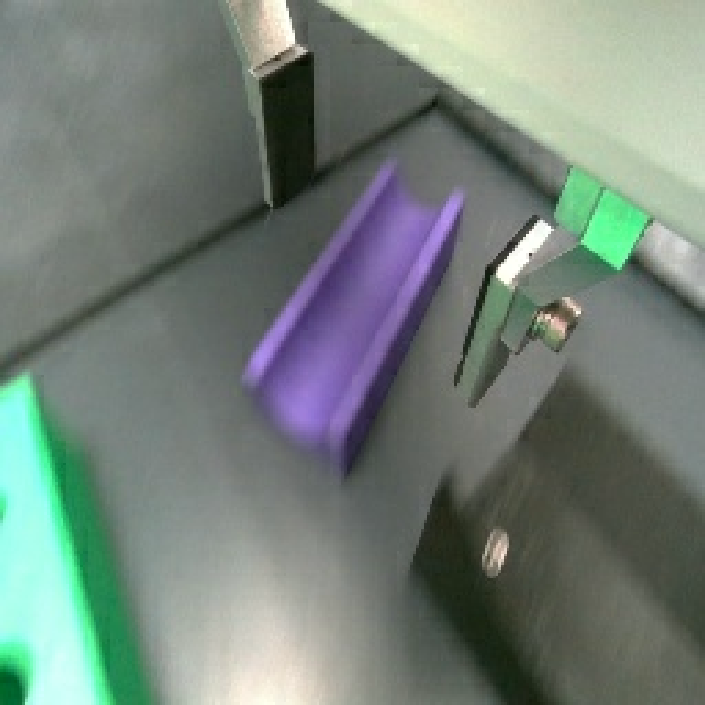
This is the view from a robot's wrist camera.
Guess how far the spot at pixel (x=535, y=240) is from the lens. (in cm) 10.9 cm
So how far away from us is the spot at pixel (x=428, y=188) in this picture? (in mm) 331 mm
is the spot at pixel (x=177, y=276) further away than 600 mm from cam no
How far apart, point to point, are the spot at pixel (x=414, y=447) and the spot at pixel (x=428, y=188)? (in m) 0.168 m
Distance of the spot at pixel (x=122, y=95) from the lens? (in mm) 265 mm
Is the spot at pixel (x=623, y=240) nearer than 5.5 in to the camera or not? yes
